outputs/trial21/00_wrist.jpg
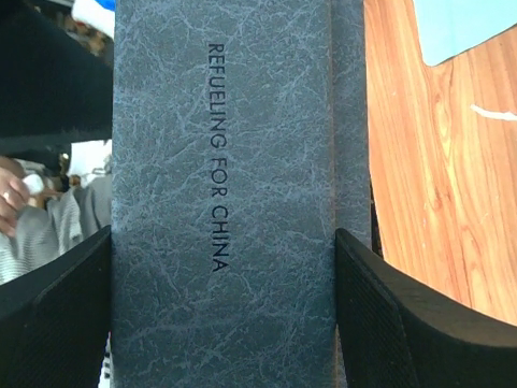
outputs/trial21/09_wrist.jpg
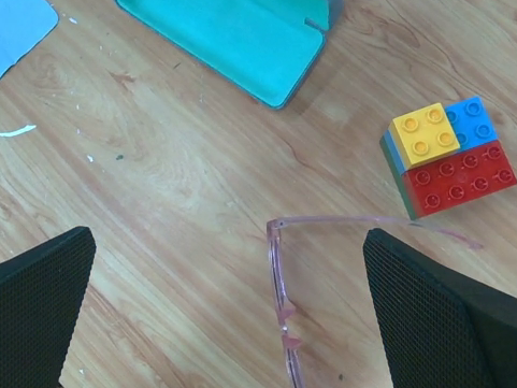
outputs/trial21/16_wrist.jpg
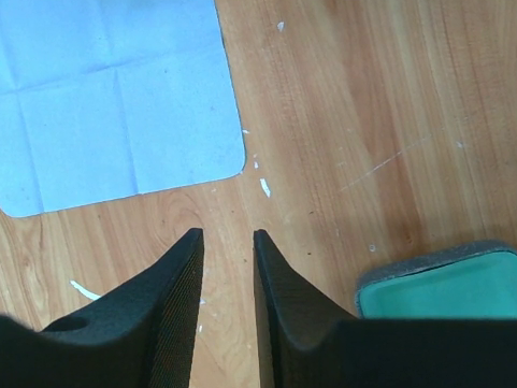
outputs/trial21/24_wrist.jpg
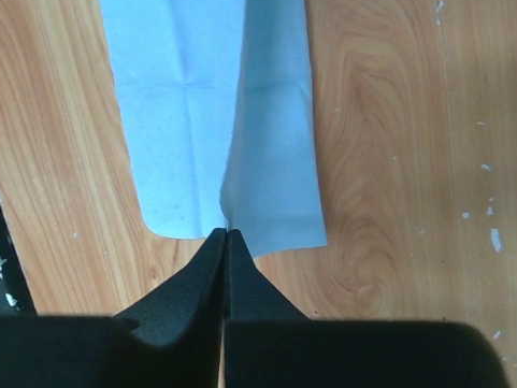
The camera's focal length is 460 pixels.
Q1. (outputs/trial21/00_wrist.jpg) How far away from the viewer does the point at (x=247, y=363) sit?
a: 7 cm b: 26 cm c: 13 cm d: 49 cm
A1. c

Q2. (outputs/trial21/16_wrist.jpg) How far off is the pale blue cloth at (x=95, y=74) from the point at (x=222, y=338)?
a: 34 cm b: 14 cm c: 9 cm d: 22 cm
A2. b

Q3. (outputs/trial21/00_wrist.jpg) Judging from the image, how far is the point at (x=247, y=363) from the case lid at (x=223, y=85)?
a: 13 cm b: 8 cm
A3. b

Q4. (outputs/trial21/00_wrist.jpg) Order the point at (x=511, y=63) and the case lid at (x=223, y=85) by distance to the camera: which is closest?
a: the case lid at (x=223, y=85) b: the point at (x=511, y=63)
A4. a

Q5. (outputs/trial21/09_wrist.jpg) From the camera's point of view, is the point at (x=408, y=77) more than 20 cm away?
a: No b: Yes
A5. b

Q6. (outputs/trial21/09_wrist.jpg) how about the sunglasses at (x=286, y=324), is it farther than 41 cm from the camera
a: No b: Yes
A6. a

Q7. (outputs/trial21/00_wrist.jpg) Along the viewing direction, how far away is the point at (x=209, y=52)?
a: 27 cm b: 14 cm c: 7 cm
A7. b

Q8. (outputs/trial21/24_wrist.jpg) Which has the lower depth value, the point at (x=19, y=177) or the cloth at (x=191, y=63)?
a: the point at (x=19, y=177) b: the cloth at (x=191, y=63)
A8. b

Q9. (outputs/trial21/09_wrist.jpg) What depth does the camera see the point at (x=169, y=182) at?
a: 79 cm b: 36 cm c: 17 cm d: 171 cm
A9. b

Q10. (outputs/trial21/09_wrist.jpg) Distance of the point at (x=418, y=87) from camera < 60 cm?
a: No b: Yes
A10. b

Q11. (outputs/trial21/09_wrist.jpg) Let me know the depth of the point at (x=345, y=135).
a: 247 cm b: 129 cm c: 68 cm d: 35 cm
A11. d

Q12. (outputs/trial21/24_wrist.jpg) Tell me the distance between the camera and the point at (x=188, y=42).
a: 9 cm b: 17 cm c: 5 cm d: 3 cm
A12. b

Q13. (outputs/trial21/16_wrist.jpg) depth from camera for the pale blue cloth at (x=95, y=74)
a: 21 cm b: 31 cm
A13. a

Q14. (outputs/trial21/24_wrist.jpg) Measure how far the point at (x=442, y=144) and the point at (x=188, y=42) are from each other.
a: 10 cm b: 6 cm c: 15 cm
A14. a

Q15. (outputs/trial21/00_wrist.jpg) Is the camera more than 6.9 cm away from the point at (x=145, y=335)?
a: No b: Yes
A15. b

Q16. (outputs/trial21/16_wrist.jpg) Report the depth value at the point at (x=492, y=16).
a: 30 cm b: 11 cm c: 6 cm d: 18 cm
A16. d

